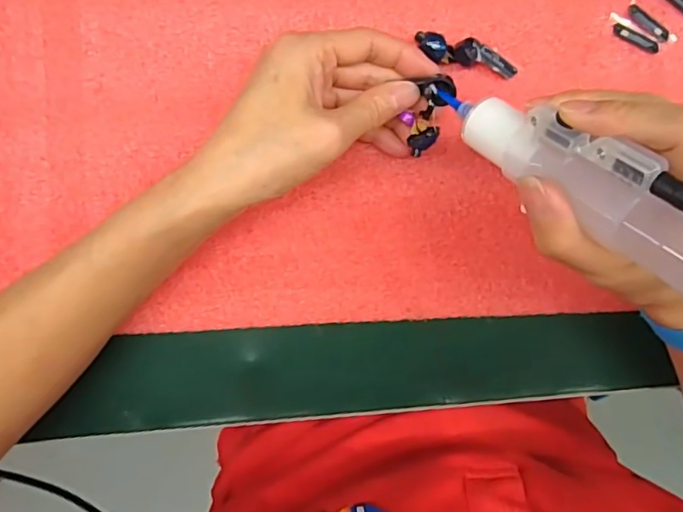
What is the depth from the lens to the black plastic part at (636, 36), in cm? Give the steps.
Edge pixels: (612, 26), (659, 50)
Real size across the view ≈ 2.8 cm
Size in the image = sqrt((659 - 612)^2 + (50 - 26)^2) = 53 px
Focal length ≈ 550 px
Distance from the camera = focal length * real size / size in the image = 550 * 2.8 / 53 = 29.1 cm
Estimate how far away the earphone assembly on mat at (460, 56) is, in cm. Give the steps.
Edge pixels: (416, 45), (515, 67)
Real size across the view ≈ 5.4 cm
Size in the image = sqrt((515 - 416)^2 + (67 - 45)^2) = 101 px
Distance from the camera = focal length * real size / size in the image = 550 * 5.4 / 101 = 29.4 cm
